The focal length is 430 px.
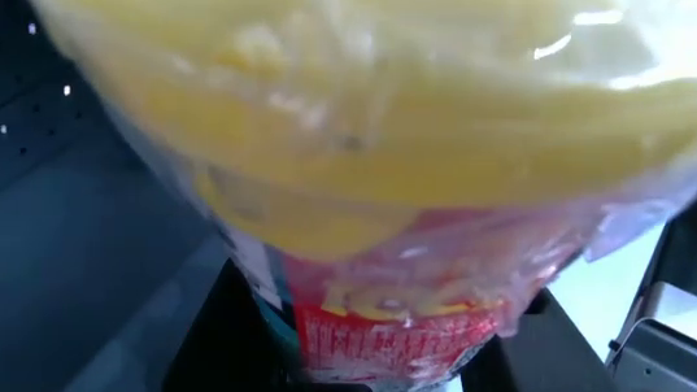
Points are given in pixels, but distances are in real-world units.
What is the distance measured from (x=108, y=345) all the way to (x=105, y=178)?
0.425 ft

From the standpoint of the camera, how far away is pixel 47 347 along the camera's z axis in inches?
9.67

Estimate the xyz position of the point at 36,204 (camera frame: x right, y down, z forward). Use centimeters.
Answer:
(-22.3, 0.6, 29.2)

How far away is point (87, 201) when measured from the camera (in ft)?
0.993

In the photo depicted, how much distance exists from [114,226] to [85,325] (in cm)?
7.2

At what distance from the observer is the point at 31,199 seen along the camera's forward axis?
29.3cm

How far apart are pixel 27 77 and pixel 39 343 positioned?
0.176 meters

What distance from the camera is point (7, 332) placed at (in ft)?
0.806

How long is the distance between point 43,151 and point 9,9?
0.318 ft

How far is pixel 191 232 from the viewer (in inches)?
11.88

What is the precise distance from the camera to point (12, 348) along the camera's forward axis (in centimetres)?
24.2

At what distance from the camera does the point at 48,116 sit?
0.299 metres

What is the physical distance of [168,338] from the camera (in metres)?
0.256

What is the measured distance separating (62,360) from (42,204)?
0.116 metres

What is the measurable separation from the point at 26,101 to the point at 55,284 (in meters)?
0.128

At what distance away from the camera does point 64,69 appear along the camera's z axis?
0.979 feet

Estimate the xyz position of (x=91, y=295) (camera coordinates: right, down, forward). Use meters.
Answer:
(-0.168, 0.065, 0.267)

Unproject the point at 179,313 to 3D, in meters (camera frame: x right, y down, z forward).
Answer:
(-0.108, 0.075, 0.266)
